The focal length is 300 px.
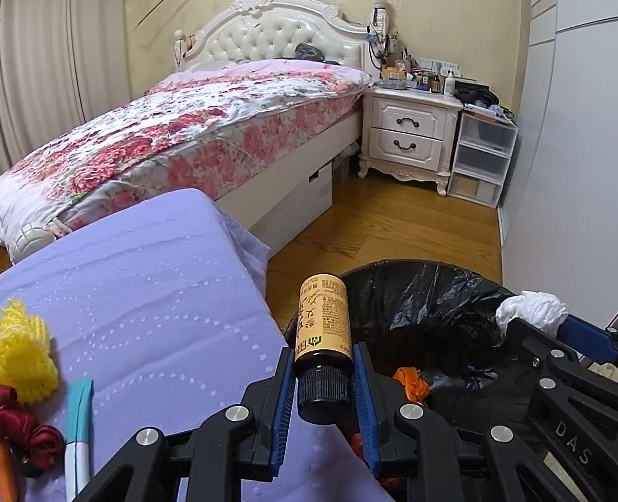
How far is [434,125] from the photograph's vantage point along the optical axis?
4.520 ft

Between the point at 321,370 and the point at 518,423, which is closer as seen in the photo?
the point at 321,370

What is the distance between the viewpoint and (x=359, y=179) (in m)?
1.739

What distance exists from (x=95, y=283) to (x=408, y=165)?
162.7 cm

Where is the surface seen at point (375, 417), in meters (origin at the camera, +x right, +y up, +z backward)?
(0.018, -0.044, -0.070)

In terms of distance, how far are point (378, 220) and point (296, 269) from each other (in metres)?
0.498

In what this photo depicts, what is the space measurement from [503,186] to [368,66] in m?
1.113

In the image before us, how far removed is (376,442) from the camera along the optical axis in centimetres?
6.3

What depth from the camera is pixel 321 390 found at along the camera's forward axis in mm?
95

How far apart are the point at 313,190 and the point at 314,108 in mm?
372

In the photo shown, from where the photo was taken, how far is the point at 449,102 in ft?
4.225

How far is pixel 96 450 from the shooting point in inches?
4.21

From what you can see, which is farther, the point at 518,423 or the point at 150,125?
the point at 150,125

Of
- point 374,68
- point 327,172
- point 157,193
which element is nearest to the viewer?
point 157,193

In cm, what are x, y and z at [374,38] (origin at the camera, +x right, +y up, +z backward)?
(38.2, 133.6, -148.8)

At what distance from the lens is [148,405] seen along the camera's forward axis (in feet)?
0.436

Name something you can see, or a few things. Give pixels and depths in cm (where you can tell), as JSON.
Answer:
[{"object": "teal-white tube", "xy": [78, 437]}, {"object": "purple table", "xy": [149, 296], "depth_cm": 20.0}, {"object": "floral bed", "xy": [202, 120], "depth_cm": 70.6}, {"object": "yellow foam net", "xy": [22, 354]}, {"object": "orange-labelled brown bottle", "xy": [323, 325], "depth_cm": 11.1}]

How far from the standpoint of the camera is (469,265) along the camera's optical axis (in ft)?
3.712
